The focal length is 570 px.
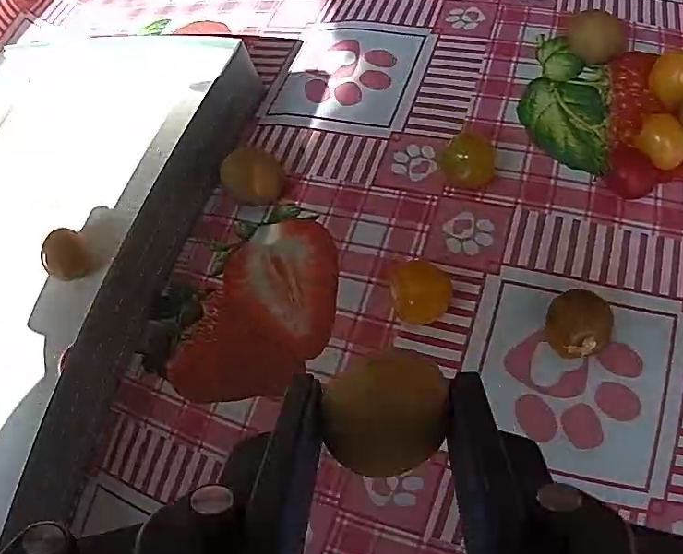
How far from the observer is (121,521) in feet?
0.630

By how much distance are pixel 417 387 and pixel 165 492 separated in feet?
0.426

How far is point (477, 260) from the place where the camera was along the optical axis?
0.658 ft

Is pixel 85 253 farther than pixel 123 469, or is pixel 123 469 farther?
pixel 85 253

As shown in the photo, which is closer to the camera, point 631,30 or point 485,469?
point 485,469

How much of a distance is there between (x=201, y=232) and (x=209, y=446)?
9.2 centimetres

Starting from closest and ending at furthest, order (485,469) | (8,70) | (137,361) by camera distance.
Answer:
(485,469) → (137,361) → (8,70)

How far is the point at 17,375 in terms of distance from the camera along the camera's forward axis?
230mm

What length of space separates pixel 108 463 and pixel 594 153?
0.751ft

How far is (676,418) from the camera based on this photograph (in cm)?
15.6

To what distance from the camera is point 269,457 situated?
0.287 ft

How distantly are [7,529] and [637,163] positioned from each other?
0.264 m

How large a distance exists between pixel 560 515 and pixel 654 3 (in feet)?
0.884

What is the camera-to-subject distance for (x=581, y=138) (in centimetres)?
20.9

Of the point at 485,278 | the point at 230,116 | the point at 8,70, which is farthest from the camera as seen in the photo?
the point at 8,70

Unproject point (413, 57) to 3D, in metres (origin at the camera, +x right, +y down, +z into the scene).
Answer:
(0.033, -0.104, 0.254)

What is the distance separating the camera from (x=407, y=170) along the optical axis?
0.226 metres

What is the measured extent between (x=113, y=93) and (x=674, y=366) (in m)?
0.311

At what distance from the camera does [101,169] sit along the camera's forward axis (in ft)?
0.895

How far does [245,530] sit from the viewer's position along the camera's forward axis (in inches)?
2.84

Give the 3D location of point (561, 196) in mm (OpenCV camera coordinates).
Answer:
(83, -30, 201)

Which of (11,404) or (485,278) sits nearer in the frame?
(485,278)

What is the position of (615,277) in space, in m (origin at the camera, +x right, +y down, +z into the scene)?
(0.095, 0.001, 0.183)
